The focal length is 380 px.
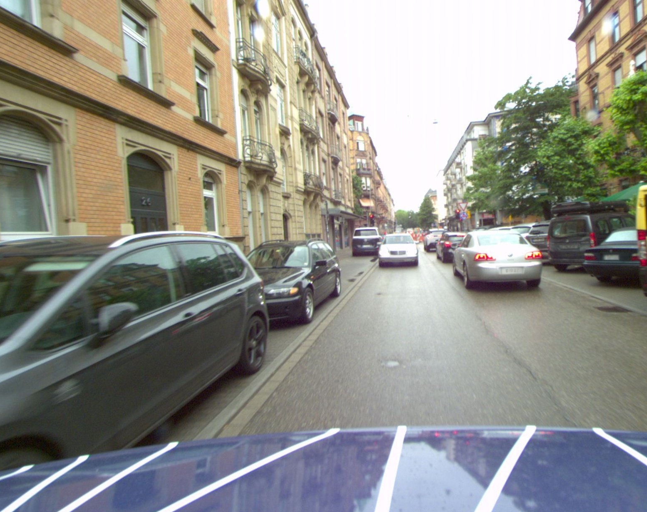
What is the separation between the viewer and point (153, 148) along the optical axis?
9.87 m

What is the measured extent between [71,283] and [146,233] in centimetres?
739

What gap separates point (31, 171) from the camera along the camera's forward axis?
732 cm

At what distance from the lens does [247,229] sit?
14.7m

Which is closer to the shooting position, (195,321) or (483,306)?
(195,321)

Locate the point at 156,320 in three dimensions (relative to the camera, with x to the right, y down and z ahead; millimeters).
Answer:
(-1265, 502, 3416)

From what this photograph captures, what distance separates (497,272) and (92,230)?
26.6 feet

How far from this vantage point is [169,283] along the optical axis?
11.1 ft

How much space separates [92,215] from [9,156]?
1509mm

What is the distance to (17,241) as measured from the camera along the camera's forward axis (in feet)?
24.7

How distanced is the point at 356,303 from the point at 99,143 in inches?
238

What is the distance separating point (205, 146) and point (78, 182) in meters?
4.81

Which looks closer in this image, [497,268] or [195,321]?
[195,321]

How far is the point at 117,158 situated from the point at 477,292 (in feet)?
28.5

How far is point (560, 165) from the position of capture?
2047 centimetres

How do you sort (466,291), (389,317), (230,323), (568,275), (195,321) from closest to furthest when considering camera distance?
(195,321), (230,323), (389,317), (466,291), (568,275)

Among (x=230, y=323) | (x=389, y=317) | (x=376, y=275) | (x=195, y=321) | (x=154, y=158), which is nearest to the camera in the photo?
(x=195, y=321)

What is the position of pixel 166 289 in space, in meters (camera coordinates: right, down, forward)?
(-1.19, 0.26, 3.40)

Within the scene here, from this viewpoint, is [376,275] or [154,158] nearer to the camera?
[154,158]

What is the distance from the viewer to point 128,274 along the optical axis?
317 cm

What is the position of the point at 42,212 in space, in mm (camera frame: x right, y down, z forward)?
(-4537, -763, 7507)

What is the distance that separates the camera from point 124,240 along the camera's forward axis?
29.0 ft

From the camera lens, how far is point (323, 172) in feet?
89.2
